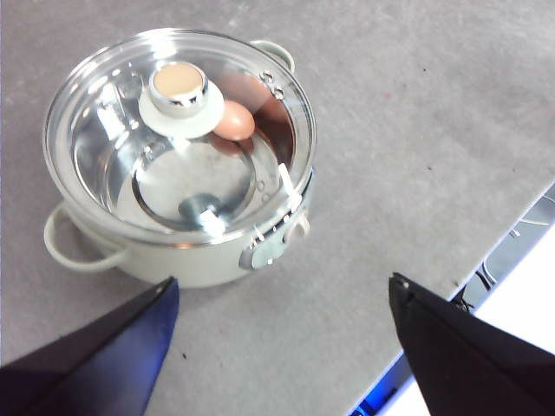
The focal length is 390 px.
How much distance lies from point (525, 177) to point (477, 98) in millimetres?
143

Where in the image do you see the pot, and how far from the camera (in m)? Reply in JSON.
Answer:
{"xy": [186, 261], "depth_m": 0.336}

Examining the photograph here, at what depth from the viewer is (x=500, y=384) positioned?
0.252 feet

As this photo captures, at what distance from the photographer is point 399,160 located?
541mm

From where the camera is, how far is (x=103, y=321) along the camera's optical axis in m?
0.098

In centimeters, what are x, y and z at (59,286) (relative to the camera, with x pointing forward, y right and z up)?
(42.2, -23.9, -8.3)

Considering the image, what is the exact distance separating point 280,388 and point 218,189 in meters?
0.226

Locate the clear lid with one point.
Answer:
[105,139]

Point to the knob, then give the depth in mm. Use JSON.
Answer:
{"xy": [179, 87], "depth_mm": 311}

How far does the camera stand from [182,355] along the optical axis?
40.5 cm

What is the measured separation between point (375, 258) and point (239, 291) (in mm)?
167

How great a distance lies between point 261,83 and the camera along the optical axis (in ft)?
1.368

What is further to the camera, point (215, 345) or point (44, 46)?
point (44, 46)

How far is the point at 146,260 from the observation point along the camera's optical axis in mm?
333

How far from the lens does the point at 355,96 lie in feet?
1.909

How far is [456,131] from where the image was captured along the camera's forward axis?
574mm

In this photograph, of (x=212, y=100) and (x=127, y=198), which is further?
(x=127, y=198)

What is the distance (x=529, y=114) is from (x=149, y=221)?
571 mm

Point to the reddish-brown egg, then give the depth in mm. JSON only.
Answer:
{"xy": [235, 120], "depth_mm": 447}

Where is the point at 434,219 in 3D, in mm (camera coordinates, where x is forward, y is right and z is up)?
(507, 193, -14)

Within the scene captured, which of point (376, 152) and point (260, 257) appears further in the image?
point (376, 152)
